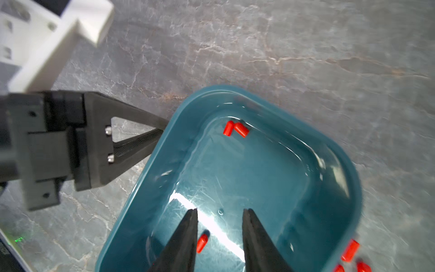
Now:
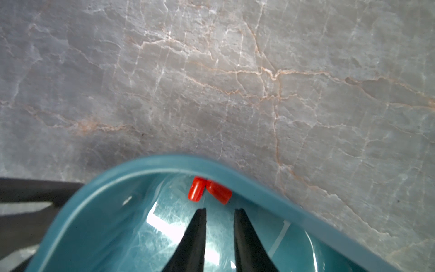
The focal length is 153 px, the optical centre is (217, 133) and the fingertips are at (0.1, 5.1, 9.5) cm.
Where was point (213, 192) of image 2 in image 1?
[238, 130]
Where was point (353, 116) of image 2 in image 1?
[333, 84]
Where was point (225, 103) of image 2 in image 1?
[246, 80]
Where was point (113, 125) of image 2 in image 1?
[182, 95]
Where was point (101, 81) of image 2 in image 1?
[176, 72]
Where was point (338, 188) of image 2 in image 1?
[323, 131]
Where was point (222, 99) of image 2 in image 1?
[244, 78]
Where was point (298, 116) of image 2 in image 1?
[293, 85]
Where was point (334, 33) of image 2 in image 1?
[318, 31]
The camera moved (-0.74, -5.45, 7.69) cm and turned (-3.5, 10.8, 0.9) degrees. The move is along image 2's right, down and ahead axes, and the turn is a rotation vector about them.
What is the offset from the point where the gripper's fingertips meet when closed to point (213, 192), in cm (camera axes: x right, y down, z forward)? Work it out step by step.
Match in image 1: (238, 130)
Lens distortion: small
Without the rotation = (238, 130) rotated by (3.5, -10.8, -0.9) degrees = (209, 121)
Disparity in y = 121 − 192 = -71 px
Pixels from centre = 121 − 133 = -12 px
Depth = (focal length × move down − pixels from centre × move ahead) ÷ disparity = (153 × (-5.45) − (-12) × 7.69) ÷ (-71) = (-833.85 − (-92.28)) ÷ (-71) = -741.57 ÷ (-71) = 10.4 cm
Right of the camera ≈ -0.3 cm
Down from the camera ≈ 3.8 cm
From the fingertips = (right, down, depth) − fingertips = (-0.3, 3.8, 10.4) − (0.1, 5.1, 9.5) = (-0.4, -1.3, 0.9) cm
Would the fingertips close on that exact spot? maybe
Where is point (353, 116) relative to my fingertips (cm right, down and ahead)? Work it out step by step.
Match in image 1: (333, 84)
Lens distortion: small
Without the rotation = (333, 84) rotated by (3.5, -10.8, -0.9) degrees = (294, 78)
Disparity in x = 294 − 353 = -59 px
Pixels from centre = 294 − 217 = 77 px
Depth = (focal length × move right − pixels from centre × move ahead) ÷ disparity = (153 × (-0.74) − 77 × 7.69) ÷ (-59) = (-113.22 − 592.13) ÷ (-59) = -705.35 ÷ (-59) = 12.0 cm
Right of the camera = (x − centre x) × depth ÷ focal length = (353 − 217) × 12.0 ÷ 153 = 10.7 cm
Down from the camera = (y − centre y) × depth ÷ focal length = (116 − 133) × 12.0 ÷ 153 = -1.3 cm
From the fingertips = (right, down, depth) − fingertips = (10.7, -1.3, 12.0) − (0.1, 5.1, 9.5) = (10.6, -6.4, 2.5) cm
Would the fingertips close on that exact spot? no
